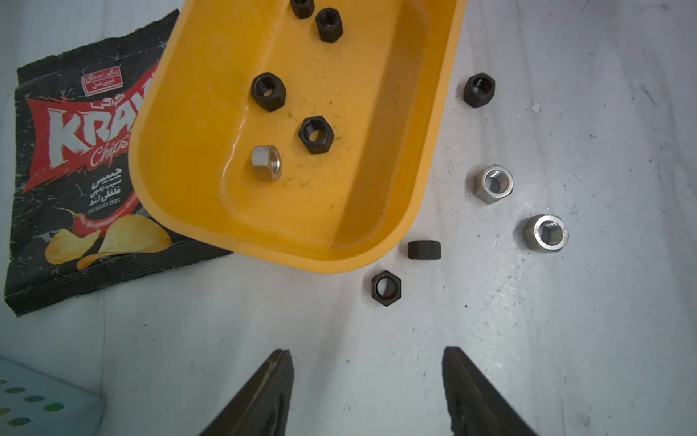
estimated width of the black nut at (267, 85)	2.5 cm
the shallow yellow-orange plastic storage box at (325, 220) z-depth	18.3 cm
